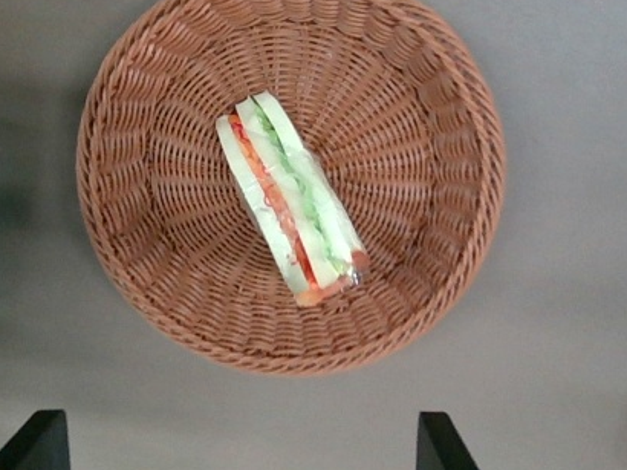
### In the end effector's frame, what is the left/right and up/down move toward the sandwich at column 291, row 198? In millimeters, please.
right 13 and up 36

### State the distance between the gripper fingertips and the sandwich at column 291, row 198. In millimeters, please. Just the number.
228

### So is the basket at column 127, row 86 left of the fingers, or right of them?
left

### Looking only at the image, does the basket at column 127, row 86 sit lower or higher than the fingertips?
higher

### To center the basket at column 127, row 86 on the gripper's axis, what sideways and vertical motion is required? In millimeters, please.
left 98 and up 108

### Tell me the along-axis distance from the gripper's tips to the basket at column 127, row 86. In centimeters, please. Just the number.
26.1

